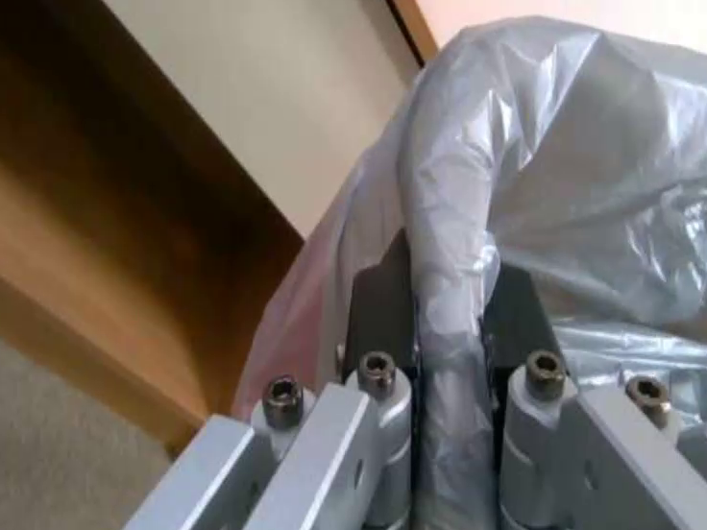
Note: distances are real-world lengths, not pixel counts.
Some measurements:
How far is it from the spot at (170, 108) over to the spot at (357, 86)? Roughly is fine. 419 mm.
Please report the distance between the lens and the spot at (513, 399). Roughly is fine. 86 mm.
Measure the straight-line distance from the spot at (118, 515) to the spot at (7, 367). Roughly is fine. 148 mm.
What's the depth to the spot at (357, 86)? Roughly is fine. 333 mm.
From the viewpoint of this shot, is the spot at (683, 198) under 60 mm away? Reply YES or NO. NO.
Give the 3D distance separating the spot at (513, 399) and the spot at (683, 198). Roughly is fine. 100 mm.
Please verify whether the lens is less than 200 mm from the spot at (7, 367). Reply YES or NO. NO.
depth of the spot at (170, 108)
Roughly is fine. 660 mm.
